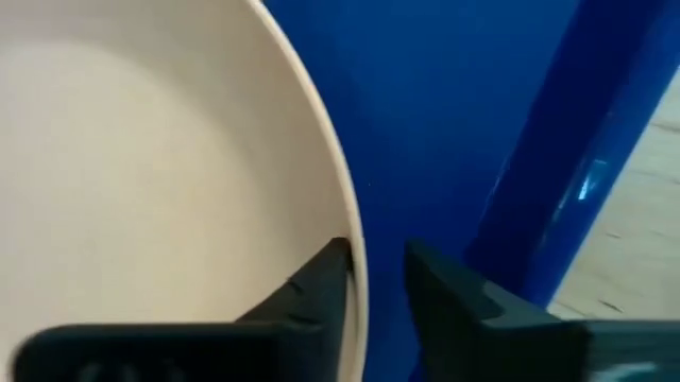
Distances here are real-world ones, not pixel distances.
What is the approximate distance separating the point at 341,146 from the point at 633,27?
0.08 m

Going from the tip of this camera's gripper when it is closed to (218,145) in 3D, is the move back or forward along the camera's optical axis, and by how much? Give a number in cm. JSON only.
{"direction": "forward", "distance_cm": 2.2}

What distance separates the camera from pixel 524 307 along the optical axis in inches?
2.51

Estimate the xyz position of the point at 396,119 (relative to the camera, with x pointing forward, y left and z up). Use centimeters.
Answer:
(11.6, -1.6, 2.4)

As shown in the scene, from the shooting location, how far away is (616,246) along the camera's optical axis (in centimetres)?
10.7

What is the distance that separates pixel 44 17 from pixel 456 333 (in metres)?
0.17

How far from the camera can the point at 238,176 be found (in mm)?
131

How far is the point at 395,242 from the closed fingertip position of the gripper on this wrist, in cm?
1.4

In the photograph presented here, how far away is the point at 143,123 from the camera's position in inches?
5.40

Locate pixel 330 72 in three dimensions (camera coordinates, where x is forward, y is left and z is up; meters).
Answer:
(0.119, 0.006, 0.041)

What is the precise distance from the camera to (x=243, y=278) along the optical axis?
0.446ft

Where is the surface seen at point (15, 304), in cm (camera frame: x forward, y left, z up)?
(15.6, 15.2, -5.1)

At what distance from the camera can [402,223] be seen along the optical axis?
0.395 feet

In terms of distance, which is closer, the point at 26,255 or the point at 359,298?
the point at 359,298

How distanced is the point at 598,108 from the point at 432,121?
0.04m

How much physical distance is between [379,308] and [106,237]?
12.2 cm

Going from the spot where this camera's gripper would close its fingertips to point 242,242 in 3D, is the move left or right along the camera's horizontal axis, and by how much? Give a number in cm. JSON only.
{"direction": "left", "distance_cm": 5.2}

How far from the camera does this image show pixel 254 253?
133 millimetres

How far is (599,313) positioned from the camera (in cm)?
11.1

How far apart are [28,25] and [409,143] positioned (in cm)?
15.2

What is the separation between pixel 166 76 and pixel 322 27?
0.207 ft

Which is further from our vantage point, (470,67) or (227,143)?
(227,143)

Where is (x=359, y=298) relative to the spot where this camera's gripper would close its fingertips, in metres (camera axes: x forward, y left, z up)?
(-0.016, 0.007, -0.010)

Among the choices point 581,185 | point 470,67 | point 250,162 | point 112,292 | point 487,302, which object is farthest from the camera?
point 112,292

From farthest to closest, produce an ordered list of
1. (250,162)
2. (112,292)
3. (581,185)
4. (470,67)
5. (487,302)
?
(112,292), (250,162), (470,67), (581,185), (487,302)

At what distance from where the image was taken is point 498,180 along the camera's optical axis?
110mm

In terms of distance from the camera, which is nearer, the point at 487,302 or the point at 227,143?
the point at 487,302
